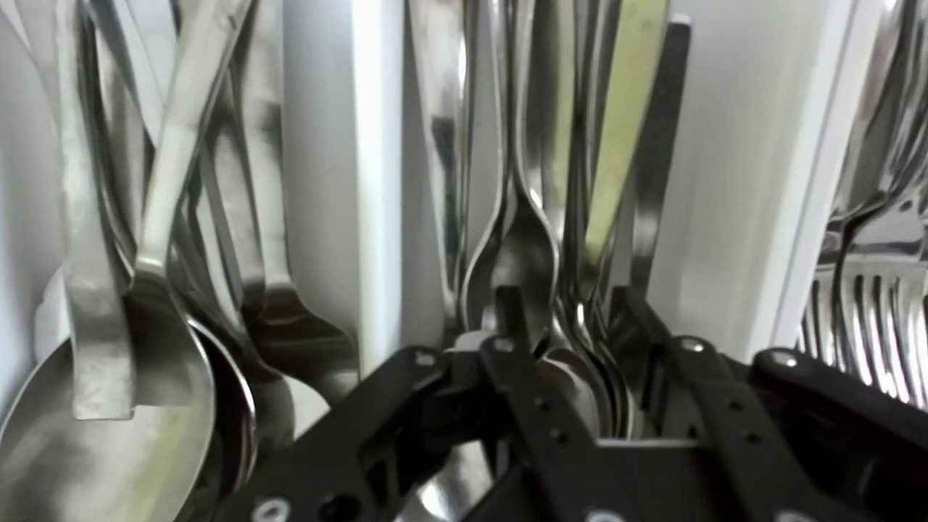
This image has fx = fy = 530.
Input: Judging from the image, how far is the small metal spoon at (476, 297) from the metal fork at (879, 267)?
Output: The vector from the small metal spoon at (476, 297) to the metal fork at (879, 267) has a length of 5.8 inches.
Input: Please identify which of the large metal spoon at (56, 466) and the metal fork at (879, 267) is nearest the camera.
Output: Measured from the camera, the closer of the large metal spoon at (56, 466) and the metal fork at (879, 267) is the large metal spoon.
